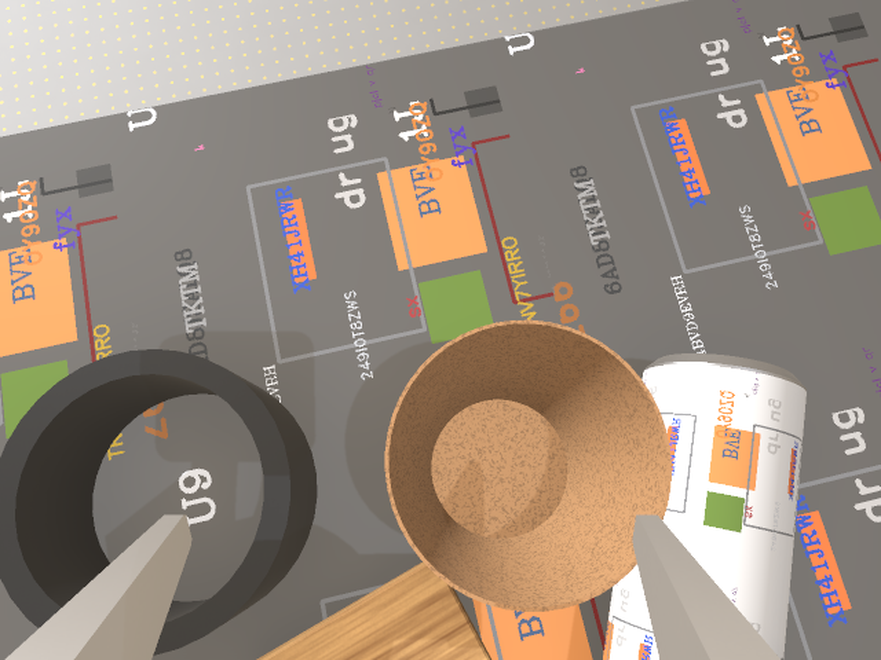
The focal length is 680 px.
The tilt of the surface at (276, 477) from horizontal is 0°.
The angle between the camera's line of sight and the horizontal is 77°.
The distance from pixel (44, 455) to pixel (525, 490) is 16.4 centimeters.
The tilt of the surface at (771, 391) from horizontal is 13°.
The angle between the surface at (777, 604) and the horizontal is 38°.
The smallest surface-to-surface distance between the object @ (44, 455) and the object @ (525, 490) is 3.6 centimeters.
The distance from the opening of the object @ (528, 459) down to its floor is 8.3 centimeters.
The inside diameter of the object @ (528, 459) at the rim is 7.2 centimeters.
